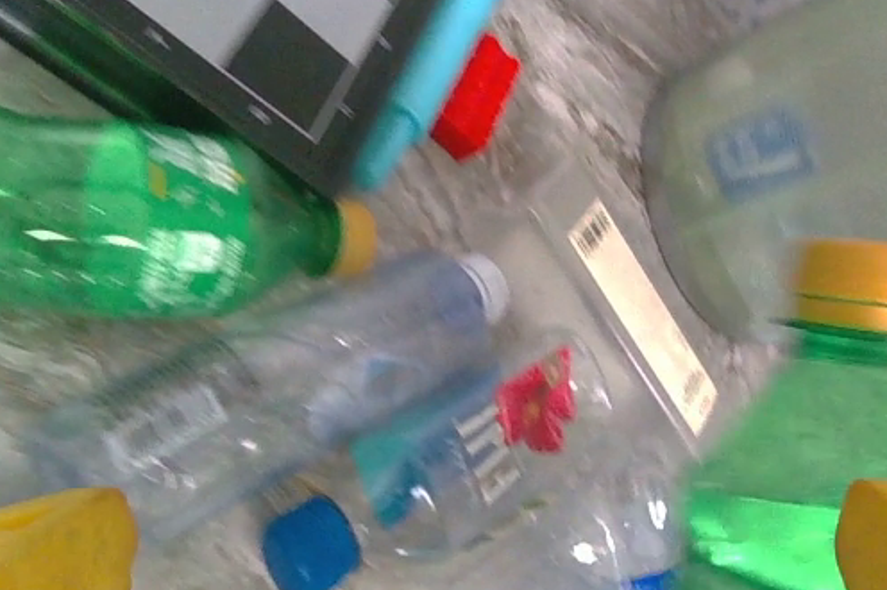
- how far the yellow cap from gripper fingers
Answer in m.
- 0.084 meters.
